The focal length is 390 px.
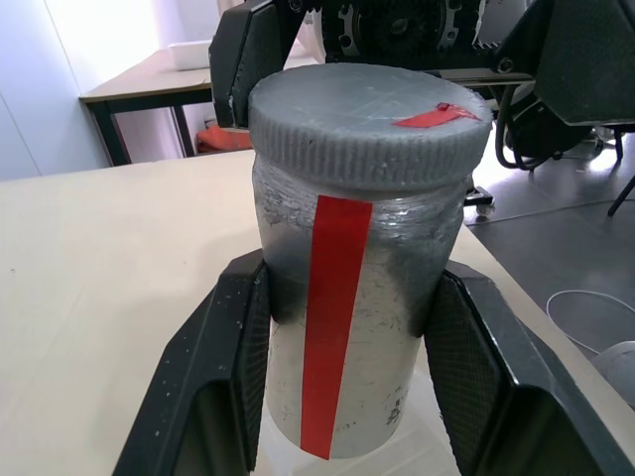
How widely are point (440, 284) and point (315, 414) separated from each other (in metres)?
0.045

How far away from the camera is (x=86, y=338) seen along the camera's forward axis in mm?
317

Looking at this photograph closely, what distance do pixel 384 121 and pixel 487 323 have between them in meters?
0.038

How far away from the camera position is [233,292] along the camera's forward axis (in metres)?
0.073

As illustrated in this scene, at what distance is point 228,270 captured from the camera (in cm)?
8.1

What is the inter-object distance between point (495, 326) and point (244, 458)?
1.95 inches

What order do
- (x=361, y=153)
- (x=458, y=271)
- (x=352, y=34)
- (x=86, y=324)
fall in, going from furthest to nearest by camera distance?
(x=86, y=324) > (x=352, y=34) > (x=458, y=271) > (x=361, y=153)

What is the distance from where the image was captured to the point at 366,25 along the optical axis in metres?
0.128

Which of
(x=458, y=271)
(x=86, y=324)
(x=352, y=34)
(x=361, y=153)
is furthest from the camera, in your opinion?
(x=86, y=324)

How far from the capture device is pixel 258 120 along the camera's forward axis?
69 mm

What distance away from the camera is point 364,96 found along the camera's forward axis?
0.075m

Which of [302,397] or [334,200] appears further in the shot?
[302,397]

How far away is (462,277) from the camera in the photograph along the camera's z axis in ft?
0.260

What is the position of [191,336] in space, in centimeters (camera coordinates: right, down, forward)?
(-2.1, 1.6, 6.5)

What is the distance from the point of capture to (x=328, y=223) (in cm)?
6.8

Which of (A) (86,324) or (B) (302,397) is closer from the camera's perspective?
(B) (302,397)

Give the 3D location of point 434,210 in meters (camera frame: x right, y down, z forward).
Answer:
(0.020, -0.005, 0.069)

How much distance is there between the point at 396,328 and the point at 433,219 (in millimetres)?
26

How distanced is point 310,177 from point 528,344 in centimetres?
4.5

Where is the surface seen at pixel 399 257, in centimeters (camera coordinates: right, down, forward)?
(1.5, 0.3, 7.1)

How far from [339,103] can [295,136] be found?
14 mm

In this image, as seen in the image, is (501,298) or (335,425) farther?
(335,425)

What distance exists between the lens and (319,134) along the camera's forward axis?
0.061 meters
